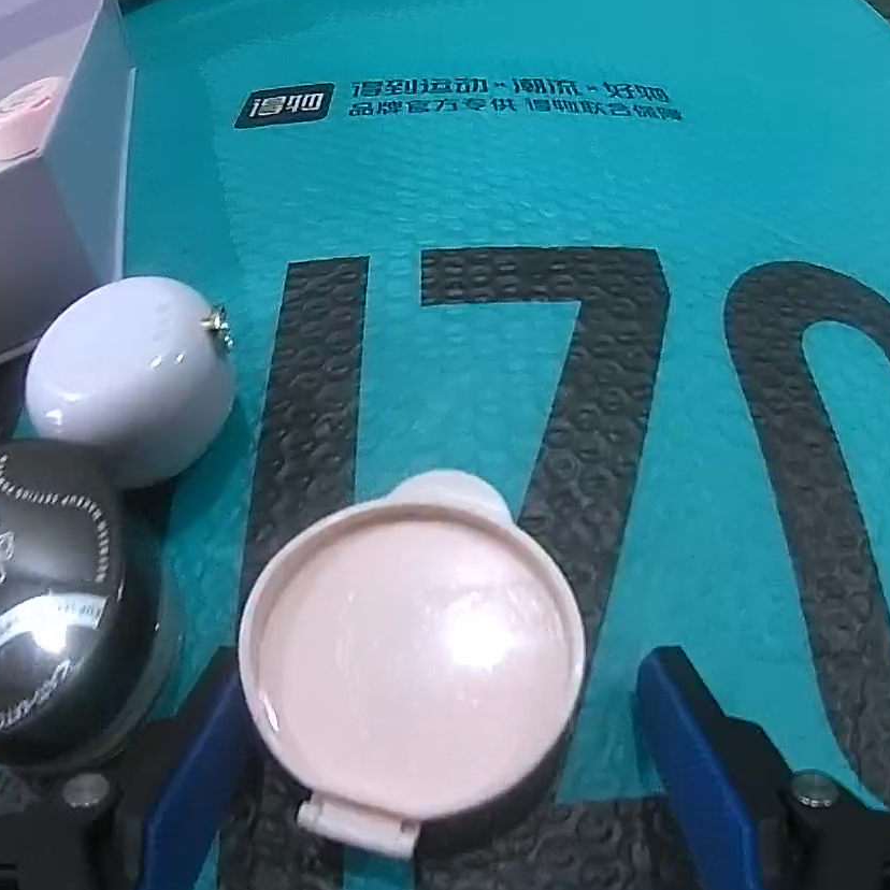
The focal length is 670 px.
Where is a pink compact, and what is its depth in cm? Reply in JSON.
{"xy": [408, 641], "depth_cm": 11.2}
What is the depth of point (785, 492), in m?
0.15
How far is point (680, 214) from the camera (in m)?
0.20
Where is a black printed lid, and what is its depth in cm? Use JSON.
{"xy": [14, 598], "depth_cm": 10.4}
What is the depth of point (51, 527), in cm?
11.2
